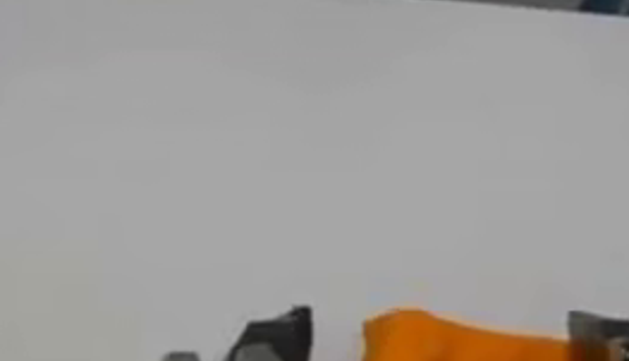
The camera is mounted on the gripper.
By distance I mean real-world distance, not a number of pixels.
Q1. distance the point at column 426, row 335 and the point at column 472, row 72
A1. 15.4 cm

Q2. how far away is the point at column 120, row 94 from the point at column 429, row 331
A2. 15.2 cm

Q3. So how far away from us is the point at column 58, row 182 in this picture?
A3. 25.7 cm

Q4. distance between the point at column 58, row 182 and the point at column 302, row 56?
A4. 11.8 cm

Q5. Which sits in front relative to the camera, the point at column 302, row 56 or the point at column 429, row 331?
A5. The point at column 429, row 331

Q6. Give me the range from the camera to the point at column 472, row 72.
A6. 33.1 cm

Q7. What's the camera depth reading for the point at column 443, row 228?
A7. 25.2 cm

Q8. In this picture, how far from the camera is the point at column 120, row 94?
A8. 29.8 cm

